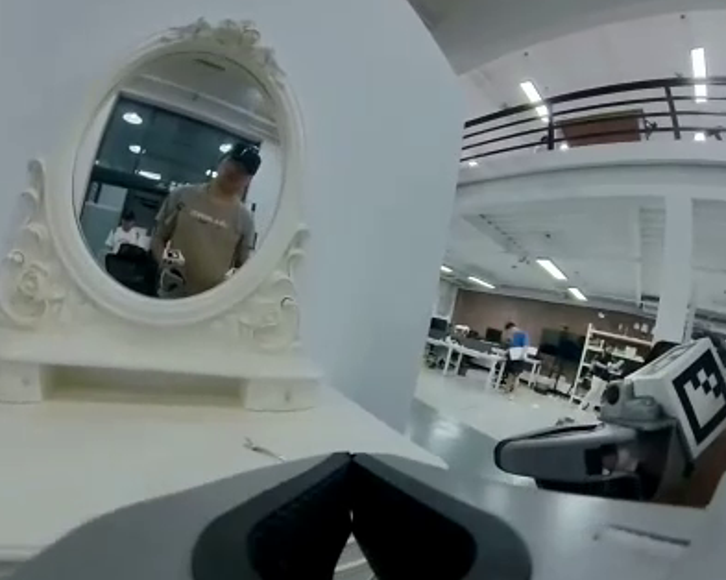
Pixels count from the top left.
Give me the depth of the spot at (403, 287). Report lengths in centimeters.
98.6
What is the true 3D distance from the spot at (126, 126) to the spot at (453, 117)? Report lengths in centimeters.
118.1
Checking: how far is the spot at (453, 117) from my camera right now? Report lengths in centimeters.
111.0
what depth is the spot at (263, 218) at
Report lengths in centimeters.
65.7
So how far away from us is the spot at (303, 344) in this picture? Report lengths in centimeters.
74.8
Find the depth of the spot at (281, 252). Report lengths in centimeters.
65.7
